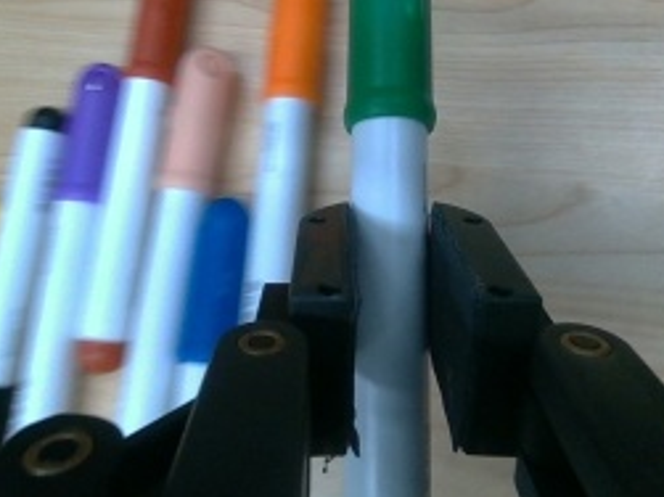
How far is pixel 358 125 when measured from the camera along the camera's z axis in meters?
0.11

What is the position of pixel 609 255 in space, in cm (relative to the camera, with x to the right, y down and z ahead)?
(7.3, 0.2, 15.1)

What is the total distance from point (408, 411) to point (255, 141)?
11.3 centimetres

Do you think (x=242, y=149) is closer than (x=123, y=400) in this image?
No

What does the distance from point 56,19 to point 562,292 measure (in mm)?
197

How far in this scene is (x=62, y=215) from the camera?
0.17 meters

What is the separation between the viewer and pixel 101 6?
0.20m

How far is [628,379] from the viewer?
0.07 m

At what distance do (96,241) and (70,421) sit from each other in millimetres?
119

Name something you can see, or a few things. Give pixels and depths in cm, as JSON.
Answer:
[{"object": "loose markers", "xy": [130, 175], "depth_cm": 17.3}, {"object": "green-capped marker", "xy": [387, 112], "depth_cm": 10.4}]

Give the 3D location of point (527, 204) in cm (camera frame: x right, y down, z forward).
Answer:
(5.4, -1.2, 15.8)

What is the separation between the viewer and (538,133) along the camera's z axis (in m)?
0.16

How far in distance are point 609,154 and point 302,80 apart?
8.8 cm

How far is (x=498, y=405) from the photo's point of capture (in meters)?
0.08

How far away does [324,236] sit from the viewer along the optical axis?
94mm

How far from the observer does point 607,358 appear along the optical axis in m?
0.07

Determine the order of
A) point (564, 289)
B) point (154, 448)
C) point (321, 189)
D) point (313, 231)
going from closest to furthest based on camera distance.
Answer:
point (154, 448)
point (313, 231)
point (564, 289)
point (321, 189)

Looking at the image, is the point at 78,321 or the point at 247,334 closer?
the point at 247,334
